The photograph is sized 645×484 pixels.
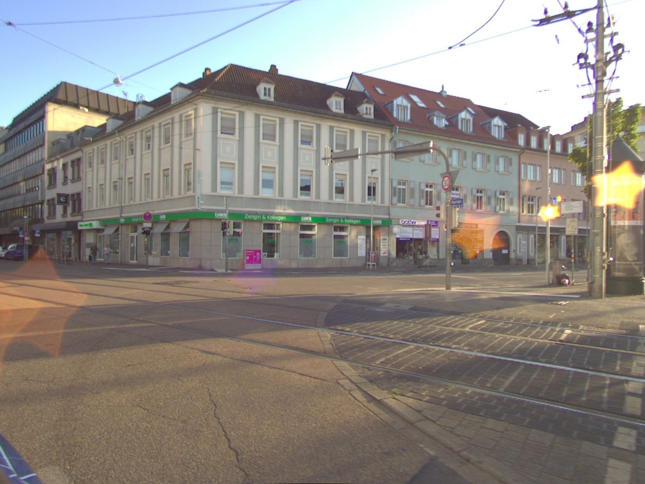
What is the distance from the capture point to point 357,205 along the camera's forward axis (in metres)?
31.5

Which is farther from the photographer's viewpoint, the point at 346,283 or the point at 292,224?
the point at 292,224

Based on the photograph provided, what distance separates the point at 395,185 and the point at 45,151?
138ft

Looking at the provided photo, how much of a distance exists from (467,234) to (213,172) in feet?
75.3

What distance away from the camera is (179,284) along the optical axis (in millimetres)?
14953

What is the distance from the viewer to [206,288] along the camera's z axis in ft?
44.2

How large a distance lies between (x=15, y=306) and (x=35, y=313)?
1270mm

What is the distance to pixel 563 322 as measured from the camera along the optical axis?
26.5 feet

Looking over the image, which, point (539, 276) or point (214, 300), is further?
point (539, 276)

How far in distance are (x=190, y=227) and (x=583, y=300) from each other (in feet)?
74.0

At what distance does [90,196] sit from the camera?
39.0 meters

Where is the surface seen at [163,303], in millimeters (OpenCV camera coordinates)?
(-3960, 1495, 9972)

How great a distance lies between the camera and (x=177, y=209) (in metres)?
27.9

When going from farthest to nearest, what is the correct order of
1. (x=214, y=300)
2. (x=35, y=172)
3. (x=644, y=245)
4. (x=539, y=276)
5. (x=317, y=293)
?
(x=35, y=172)
(x=539, y=276)
(x=644, y=245)
(x=317, y=293)
(x=214, y=300)

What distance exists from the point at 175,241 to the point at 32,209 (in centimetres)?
3541

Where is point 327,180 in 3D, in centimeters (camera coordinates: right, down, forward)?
(35, -454, 3042)

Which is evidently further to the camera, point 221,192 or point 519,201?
point 519,201

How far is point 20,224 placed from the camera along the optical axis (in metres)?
47.7

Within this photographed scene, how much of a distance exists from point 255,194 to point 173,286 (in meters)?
14.2

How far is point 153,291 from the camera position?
12.2 meters

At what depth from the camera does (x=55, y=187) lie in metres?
44.6

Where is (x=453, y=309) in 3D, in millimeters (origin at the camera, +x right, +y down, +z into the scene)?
(3037, 1539, 9425)

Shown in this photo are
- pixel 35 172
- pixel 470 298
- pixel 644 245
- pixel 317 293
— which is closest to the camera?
pixel 470 298
